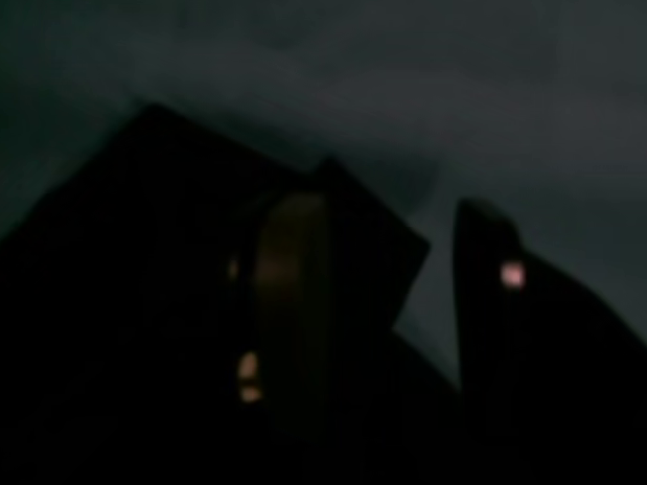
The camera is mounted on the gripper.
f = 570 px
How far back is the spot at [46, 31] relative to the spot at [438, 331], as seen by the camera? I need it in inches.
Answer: 1.7 inches.
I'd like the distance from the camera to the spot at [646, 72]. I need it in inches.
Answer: 6.8 inches.
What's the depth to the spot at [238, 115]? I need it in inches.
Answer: 7.6 inches.
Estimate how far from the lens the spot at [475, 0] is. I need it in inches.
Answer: 7.2 inches.
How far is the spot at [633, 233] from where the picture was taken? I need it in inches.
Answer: 6.8 inches.
